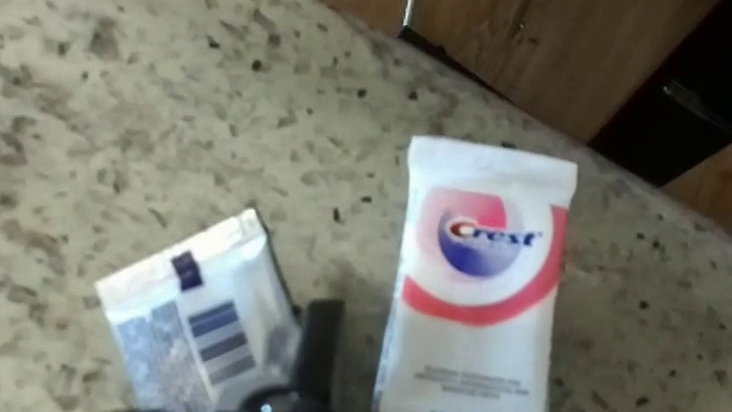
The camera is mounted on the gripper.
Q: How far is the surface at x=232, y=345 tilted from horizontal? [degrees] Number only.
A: 4
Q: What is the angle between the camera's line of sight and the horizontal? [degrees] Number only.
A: 80
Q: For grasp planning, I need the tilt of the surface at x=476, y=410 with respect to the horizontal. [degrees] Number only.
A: 17
